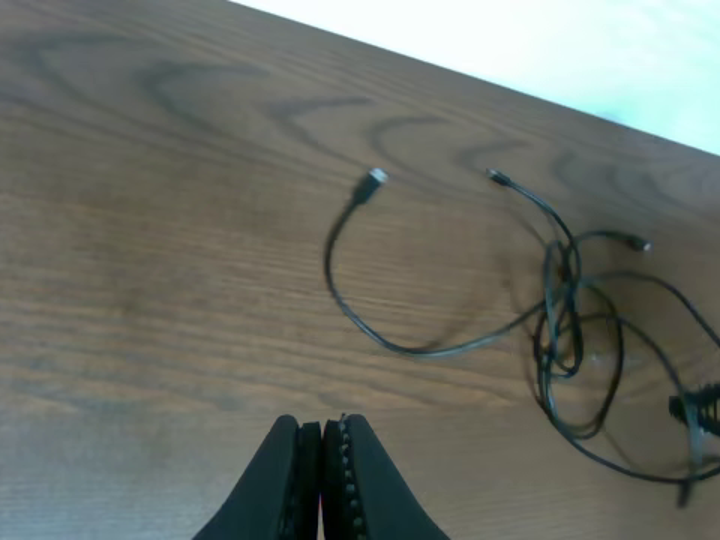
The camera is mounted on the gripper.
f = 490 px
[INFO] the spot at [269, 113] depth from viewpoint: 42 cm
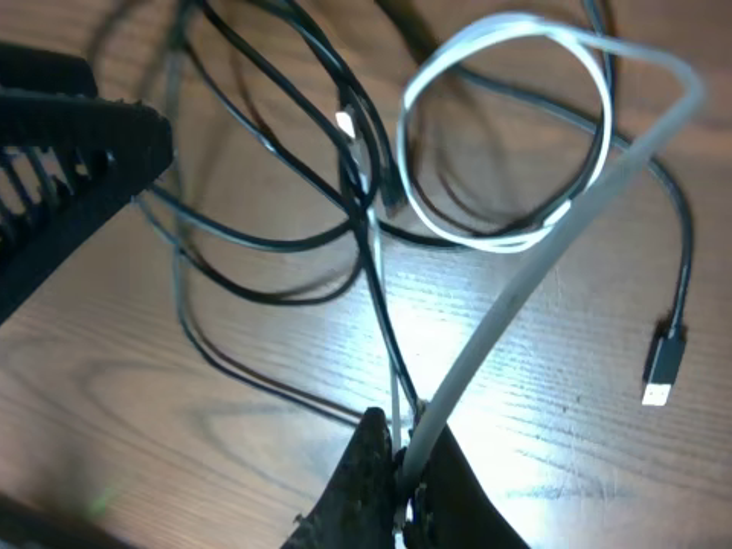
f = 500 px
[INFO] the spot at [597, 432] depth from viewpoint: 27 cm
